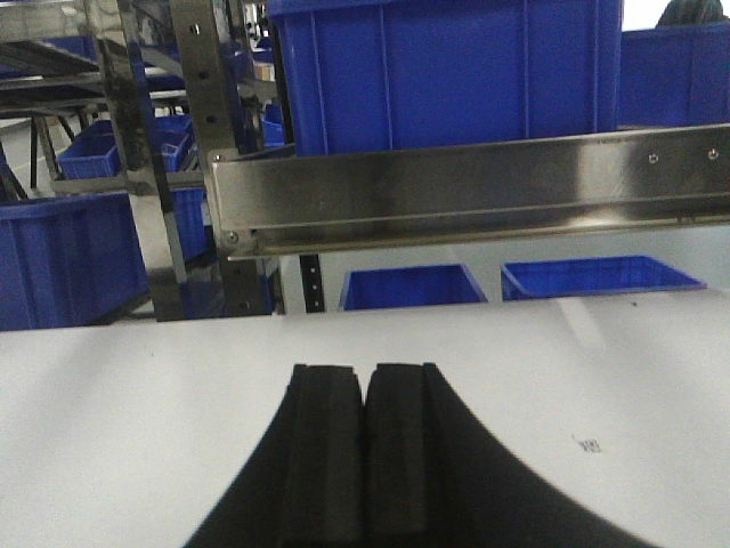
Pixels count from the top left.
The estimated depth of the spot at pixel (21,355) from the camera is 60.8 centimeters.
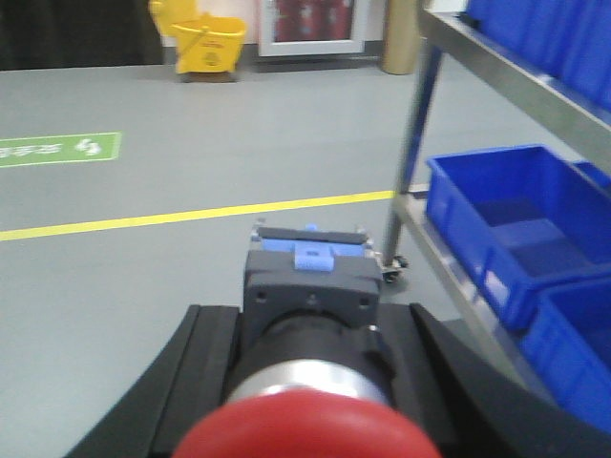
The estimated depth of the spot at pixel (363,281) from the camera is 10.7 centimeters.
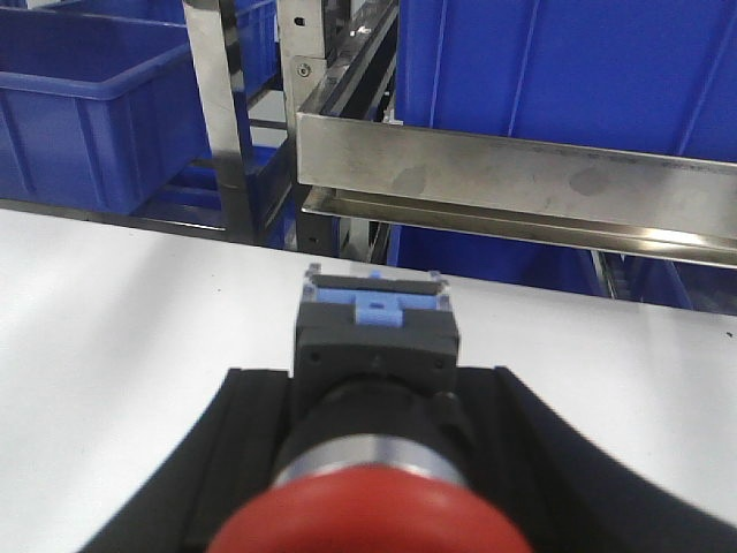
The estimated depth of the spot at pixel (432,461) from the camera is 8.1 centimeters.
